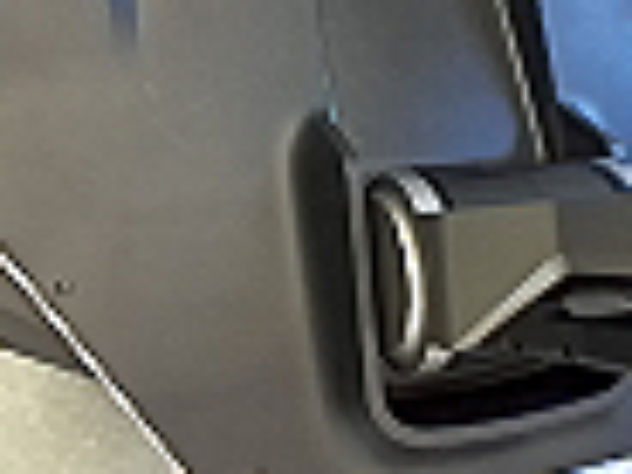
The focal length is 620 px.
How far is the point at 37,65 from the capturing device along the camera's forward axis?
394 mm

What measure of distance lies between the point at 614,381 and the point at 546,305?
0.195 meters

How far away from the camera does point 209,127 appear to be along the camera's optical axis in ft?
1.350

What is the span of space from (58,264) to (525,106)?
378 mm

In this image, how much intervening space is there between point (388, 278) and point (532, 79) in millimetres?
252

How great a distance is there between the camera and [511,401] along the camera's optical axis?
431mm

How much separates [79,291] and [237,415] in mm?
121

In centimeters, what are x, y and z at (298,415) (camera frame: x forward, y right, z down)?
(39.6, -1.0, 11.3)

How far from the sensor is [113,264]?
389 mm

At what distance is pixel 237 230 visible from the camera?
15.91 inches

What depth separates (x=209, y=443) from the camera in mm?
384

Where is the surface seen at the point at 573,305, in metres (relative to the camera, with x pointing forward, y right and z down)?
(0.293, 0.124, 0.033)

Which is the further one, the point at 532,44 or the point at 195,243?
the point at 532,44

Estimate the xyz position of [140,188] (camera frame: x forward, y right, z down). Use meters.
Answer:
(0.398, -0.110, -0.030)

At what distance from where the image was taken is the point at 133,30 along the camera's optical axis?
41.0cm

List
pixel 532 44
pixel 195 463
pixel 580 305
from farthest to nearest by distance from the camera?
1. pixel 532 44
2. pixel 195 463
3. pixel 580 305

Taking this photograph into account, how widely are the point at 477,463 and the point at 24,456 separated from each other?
50.0 cm

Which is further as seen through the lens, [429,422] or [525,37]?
[525,37]

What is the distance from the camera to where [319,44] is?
438 mm

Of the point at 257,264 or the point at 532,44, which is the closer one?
the point at 257,264

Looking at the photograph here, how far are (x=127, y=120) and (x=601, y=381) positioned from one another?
1.248 feet

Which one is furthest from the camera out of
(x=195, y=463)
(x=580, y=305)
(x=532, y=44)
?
(x=532, y=44)

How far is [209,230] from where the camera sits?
402 mm
